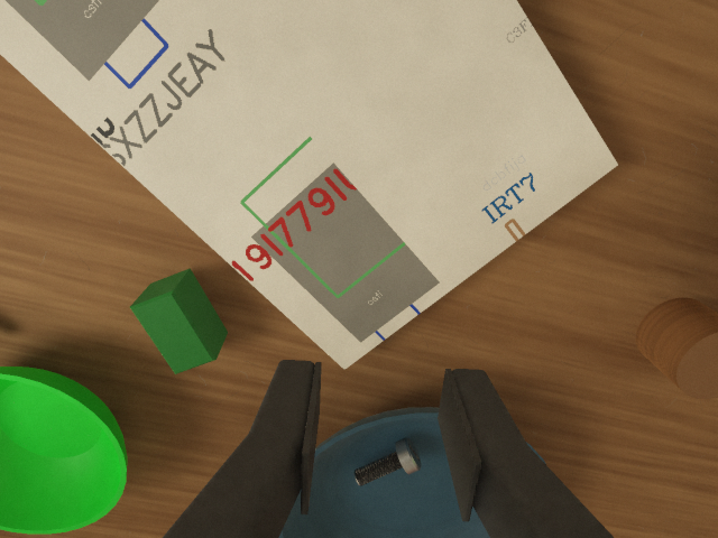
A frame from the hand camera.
Q1. How far does the block at (x=181, y=321) lie from the point of view of this shot?
a. 4.9cm
b. 10.1cm
c. 42.1cm
d. 20.6cm
A1. d.

Q2. the depth at the bowl at (x=56, y=453)?
a. 48.0cm
b. 8.0cm
c. 14.5cm
d. 26.4cm
A2. d.

Q3. Let me check the distance from the bowl at (x=56, y=453) to the book at (x=324, y=137).
a. 35.0cm
b. 24.2cm
A3. b.

Q4. At what distance from the camera does the book at (x=324, y=137) appear?
a. 18.6cm
b. 30.7cm
c. 11.3cm
d. 50.6cm
A4. a.

Q5. Which of the bolt at (x=390, y=463) and the spot at pixel (x=232, y=50) is at the greater distance from the camera?
a. the spot at pixel (x=232, y=50)
b. the bolt at (x=390, y=463)
A5. b.

Q6. Is the spot at pixel (x=716, y=478) or the spot at pixel (x=319, y=331) the nearer one?
a. the spot at pixel (x=319, y=331)
b. the spot at pixel (x=716, y=478)
A6. a.

Q7. What's the z-distance of the spot at pixel (x=300, y=0) from the camera?
a. 37.0cm
b. 16.6cm
c. 24.8cm
d. 55.2cm
A7. b.

Q8. The spot at pixel (x=165, y=265) and the spot at pixel (x=525, y=0): which is further from the camera?
a. the spot at pixel (x=165, y=265)
b. the spot at pixel (x=525, y=0)
A8. a.

